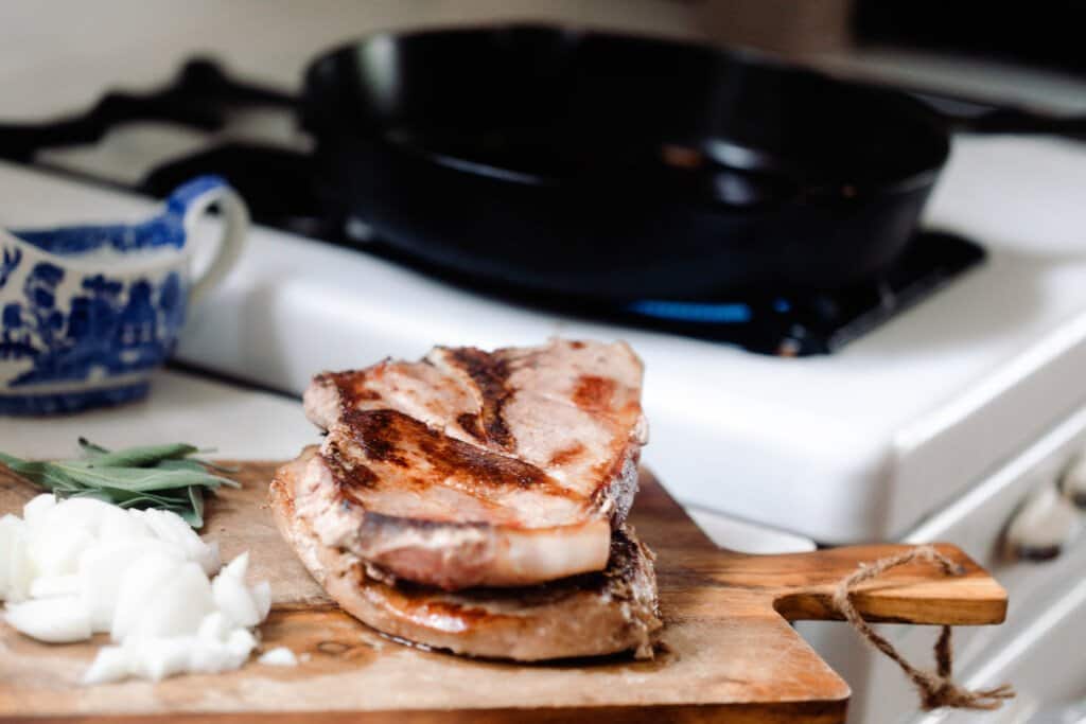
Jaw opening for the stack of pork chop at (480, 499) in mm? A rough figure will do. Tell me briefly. Looks like 105 mm.
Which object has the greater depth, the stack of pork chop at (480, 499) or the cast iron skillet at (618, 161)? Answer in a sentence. The cast iron skillet sits farther back.
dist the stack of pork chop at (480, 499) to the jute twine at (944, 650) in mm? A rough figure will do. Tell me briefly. 181 mm
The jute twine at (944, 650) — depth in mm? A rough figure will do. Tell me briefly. 692 mm.
